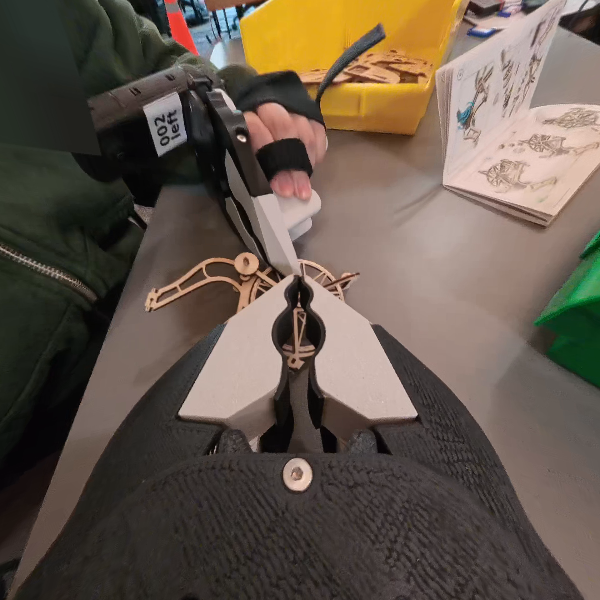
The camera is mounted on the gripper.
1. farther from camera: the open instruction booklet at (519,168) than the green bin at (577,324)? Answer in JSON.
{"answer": true}
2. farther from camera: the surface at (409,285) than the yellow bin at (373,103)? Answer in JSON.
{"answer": false}
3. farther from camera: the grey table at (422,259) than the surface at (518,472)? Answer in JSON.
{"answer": true}
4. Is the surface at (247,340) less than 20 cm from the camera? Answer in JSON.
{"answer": true}
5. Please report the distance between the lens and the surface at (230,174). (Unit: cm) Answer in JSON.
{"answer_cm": 17.7}
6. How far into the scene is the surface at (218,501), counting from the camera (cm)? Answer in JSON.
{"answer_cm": 4.7}
